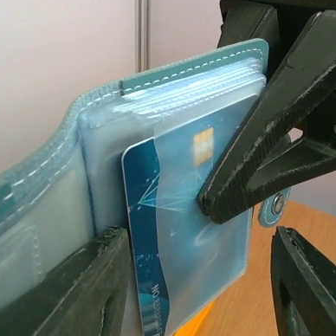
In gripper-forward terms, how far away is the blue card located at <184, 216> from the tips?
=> 0.3 inches.
